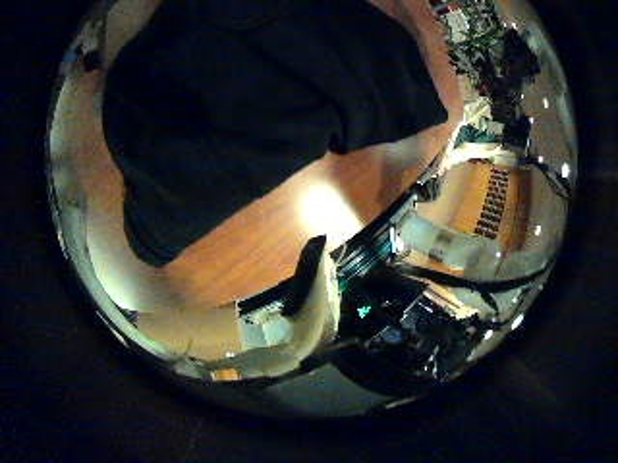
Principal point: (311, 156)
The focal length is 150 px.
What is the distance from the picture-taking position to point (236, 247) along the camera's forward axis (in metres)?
0.148

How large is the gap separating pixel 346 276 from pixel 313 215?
292mm

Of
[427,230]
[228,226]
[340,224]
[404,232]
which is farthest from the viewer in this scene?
[404,232]

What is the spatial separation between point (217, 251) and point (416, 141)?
390 millimetres

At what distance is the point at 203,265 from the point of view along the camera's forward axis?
0.130 meters

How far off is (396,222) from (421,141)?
23.4 centimetres

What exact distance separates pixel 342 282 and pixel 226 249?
34.3cm

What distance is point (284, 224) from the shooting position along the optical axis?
171 mm

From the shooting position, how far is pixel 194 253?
125 millimetres

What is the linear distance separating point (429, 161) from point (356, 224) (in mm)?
262

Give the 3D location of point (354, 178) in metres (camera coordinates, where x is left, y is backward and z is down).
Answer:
(-0.063, -0.207, 0.032)

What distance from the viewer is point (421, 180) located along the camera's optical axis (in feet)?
2.106

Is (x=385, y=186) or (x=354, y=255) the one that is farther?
(x=354, y=255)

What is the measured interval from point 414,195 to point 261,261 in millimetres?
437

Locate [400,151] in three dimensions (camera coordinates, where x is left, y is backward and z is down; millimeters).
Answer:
(-167, -247, -9)

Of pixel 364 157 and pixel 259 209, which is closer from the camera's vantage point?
pixel 259 209

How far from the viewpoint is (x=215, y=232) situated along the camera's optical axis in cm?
13.6

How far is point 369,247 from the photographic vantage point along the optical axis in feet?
1.085

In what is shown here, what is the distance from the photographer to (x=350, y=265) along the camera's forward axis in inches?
12.22

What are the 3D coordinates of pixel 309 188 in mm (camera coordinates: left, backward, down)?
(2, -180, 40)

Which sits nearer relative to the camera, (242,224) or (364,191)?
(242,224)

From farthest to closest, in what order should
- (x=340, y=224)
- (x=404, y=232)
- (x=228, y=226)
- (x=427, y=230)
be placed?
(x=404, y=232) > (x=427, y=230) > (x=340, y=224) > (x=228, y=226)

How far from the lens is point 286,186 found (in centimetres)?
16.7
